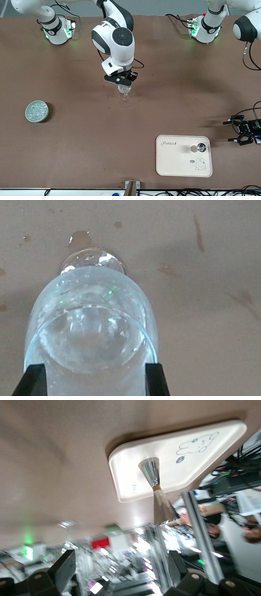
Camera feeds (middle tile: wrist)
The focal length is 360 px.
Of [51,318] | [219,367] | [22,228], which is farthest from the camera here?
[219,367]

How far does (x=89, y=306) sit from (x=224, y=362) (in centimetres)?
21.8

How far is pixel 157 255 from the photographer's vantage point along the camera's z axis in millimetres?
361

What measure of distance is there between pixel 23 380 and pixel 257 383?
32.4 cm

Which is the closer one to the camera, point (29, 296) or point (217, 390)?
point (29, 296)

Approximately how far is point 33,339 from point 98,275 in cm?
7.7

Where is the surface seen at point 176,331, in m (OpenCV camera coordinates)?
(0.048, 0.034, 0.384)

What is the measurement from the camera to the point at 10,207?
335 mm

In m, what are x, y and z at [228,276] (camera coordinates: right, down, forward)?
(0.101, -0.023, 0.374)

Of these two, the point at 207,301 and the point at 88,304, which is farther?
the point at 207,301

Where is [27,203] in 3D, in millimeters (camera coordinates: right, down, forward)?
(-100, -91, 336)

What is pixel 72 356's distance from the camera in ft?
0.74

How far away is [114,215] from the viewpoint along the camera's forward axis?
347 mm

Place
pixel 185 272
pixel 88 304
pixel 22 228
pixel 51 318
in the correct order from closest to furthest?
pixel 51 318 < pixel 88 304 < pixel 22 228 < pixel 185 272

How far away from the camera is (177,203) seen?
1.147ft

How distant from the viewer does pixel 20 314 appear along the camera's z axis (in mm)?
363

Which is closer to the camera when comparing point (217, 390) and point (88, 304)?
point (88, 304)

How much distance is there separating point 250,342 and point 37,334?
0.27 meters

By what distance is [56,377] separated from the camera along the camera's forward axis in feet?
0.68

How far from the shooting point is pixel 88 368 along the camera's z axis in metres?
0.23

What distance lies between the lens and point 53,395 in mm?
193

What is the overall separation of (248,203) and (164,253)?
98mm

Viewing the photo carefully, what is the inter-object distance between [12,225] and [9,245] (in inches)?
0.80
